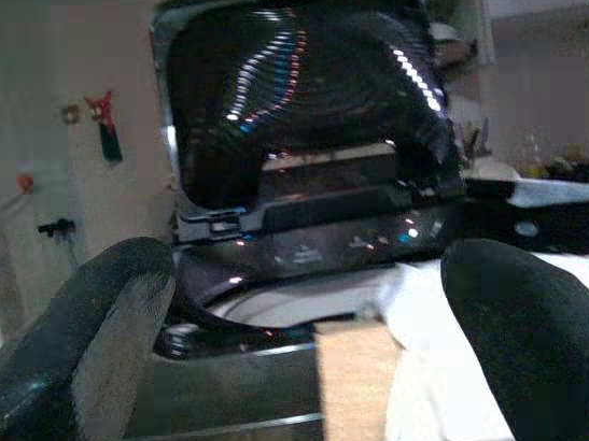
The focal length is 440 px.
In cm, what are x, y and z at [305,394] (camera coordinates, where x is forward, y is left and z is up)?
(31.7, -0.8, -12.5)

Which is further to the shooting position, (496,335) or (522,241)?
(522,241)

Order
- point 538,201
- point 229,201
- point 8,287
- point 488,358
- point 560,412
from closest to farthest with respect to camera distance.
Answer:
point 560,412, point 488,358, point 8,287, point 538,201, point 229,201

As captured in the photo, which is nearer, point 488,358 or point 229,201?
point 488,358

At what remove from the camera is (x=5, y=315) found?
0.286m

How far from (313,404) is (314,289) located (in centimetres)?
46.1

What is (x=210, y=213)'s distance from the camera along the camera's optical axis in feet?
2.277

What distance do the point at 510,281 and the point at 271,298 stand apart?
688mm

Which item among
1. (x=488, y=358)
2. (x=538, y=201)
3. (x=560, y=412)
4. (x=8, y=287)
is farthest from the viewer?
(x=538, y=201)

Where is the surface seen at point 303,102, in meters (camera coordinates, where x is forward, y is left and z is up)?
(0.674, -0.013, 0.181)

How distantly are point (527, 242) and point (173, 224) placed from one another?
0.507m

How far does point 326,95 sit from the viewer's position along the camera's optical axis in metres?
0.680

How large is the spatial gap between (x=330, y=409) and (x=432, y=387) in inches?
2.82

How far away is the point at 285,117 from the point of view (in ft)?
2.200

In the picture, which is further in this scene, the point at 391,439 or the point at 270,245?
the point at 270,245

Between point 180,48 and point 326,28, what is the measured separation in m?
0.236

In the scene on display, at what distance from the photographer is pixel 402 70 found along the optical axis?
0.705m

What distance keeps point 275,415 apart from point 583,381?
0.286 m

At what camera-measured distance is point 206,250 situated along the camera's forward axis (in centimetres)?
69.7

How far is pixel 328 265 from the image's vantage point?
0.742 m

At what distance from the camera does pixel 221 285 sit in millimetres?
686

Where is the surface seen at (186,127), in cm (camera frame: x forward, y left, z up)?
(67.1, 16.7, 14.4)

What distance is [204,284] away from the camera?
657 millimetres
